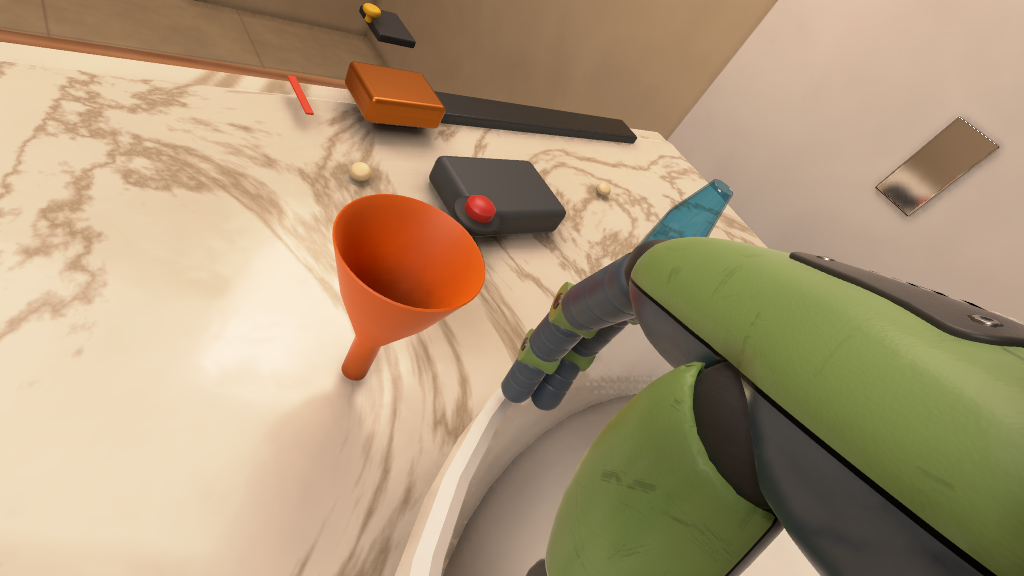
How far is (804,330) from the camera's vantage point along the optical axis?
0.226ft

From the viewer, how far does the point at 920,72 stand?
0.899 metres

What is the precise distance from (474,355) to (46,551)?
0.876 feet

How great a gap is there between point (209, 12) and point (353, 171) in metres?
2.058

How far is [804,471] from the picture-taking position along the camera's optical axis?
0.060 metres

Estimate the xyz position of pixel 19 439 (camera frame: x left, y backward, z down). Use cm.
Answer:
(24.1, -25.4, 7.4)

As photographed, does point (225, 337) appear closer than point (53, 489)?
No

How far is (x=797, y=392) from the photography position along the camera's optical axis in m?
0.064

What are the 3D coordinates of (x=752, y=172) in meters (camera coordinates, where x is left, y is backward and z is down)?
(-0.523, -1.133, -0.251)

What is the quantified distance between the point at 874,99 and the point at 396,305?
1064 mm

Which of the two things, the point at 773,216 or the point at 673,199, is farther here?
the point at 773,216

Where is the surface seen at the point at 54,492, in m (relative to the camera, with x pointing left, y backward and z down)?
(0.218, -0.248, 0.097)

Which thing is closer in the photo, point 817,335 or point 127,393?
point 817,335

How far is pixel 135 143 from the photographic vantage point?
40.1 cm

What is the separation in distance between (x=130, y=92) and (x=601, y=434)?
1.681 feet

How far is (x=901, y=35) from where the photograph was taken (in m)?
0.913

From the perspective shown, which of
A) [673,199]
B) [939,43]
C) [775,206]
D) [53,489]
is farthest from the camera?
[775,206]

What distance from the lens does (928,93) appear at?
89.4cm

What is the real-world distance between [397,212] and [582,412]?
0.201 metres

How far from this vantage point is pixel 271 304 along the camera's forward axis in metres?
0.366

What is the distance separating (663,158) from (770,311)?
88.7 centimetres

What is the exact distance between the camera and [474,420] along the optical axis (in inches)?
8.70

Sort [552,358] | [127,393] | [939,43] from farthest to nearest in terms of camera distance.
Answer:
1. [939,43]
2. [127,393]
3. [552,358]
